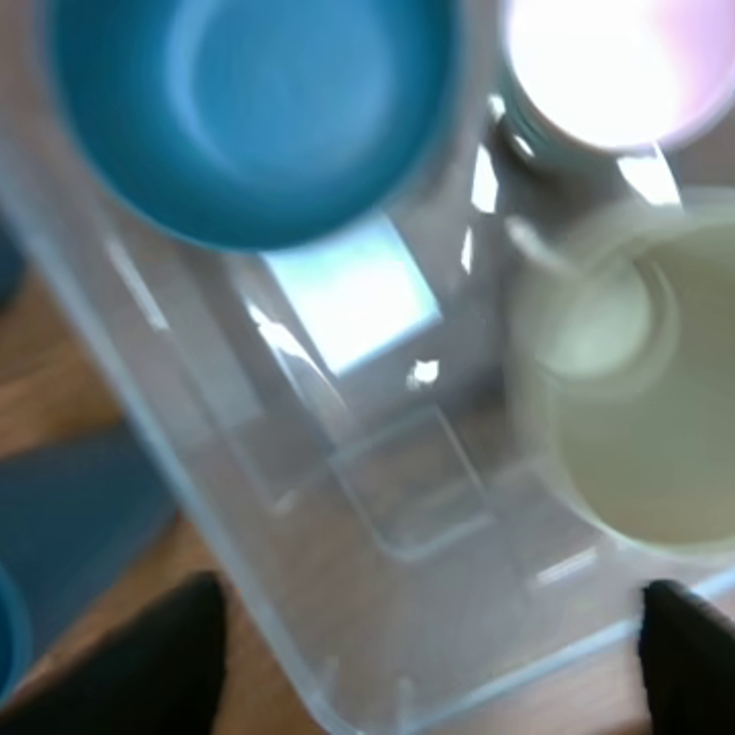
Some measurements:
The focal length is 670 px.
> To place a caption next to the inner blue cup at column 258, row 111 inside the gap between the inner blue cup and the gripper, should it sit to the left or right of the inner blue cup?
right
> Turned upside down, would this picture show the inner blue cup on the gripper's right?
yes
